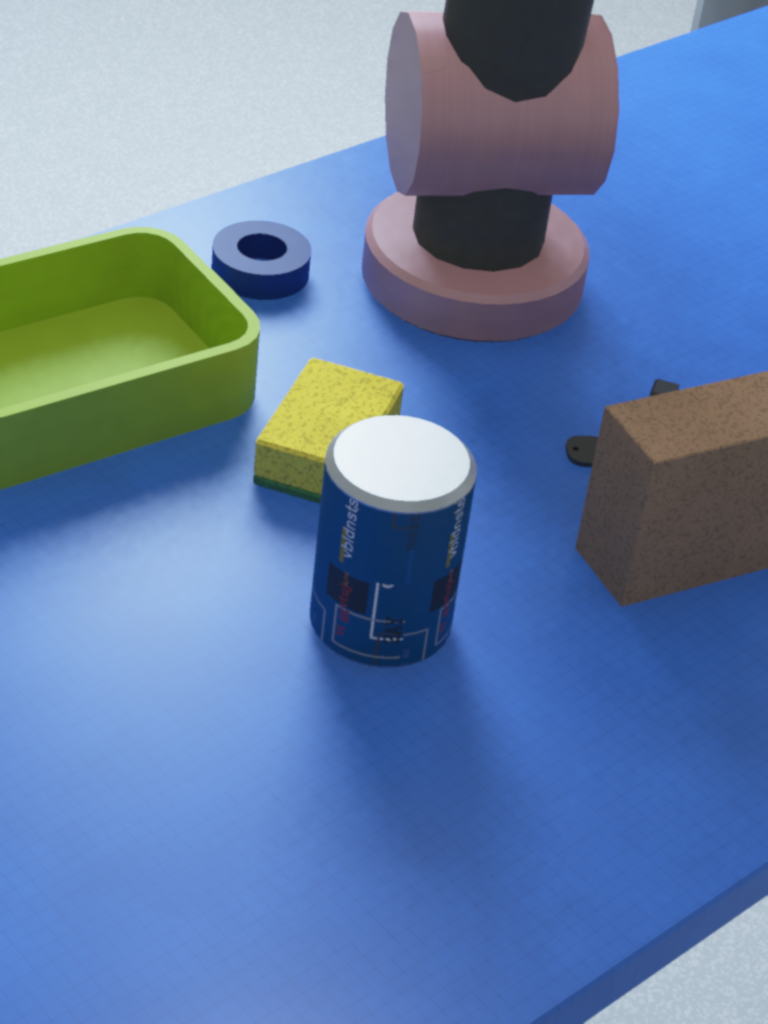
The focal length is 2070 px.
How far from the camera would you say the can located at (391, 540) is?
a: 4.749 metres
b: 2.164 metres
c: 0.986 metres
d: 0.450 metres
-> c
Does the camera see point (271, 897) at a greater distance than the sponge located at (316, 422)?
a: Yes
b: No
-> b
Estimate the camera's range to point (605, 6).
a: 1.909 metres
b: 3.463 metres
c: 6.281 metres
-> b
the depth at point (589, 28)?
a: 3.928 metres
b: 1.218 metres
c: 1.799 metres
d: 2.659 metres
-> b
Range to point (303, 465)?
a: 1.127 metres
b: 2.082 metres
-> a
